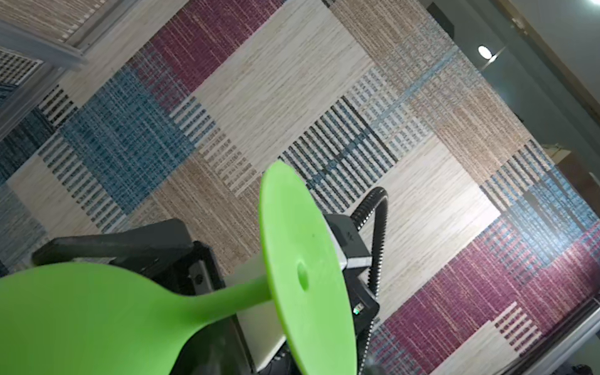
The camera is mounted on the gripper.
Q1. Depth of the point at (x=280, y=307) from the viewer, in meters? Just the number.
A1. 0.120

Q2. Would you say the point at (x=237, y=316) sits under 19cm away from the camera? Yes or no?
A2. No.

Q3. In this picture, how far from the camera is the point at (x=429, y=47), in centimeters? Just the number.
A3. 78.4

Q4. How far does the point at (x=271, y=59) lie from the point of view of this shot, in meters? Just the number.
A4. 0.802

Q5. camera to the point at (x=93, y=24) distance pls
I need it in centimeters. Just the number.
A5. 78.9

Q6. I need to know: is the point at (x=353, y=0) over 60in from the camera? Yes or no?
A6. No.

